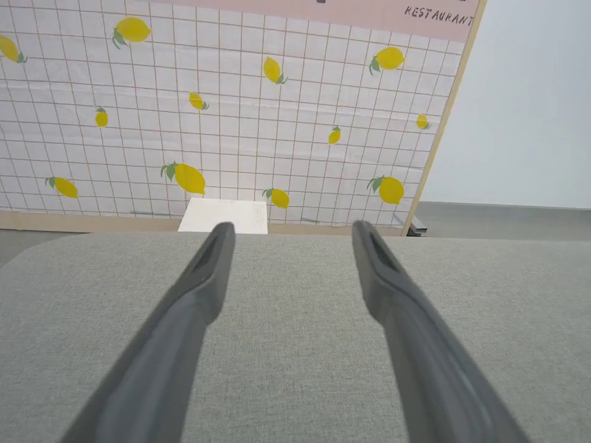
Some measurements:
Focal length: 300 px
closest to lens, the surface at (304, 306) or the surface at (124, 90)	the surface at (304, 306)
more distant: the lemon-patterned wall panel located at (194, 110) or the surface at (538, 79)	the surface at (538, 79)
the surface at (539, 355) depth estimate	252 mm
